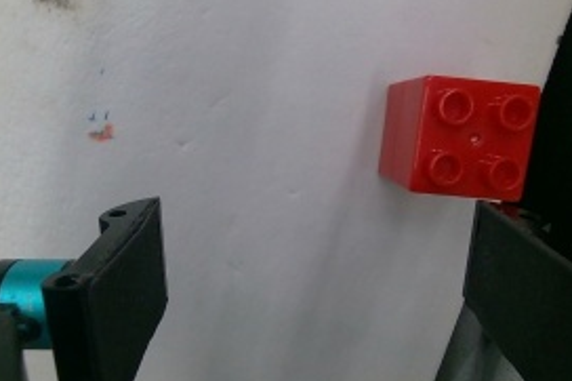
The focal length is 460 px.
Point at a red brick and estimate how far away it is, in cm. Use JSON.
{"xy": [461, 137], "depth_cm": 12.1}
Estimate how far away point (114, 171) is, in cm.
16.5
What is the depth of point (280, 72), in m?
0.157
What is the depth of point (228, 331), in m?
0.173
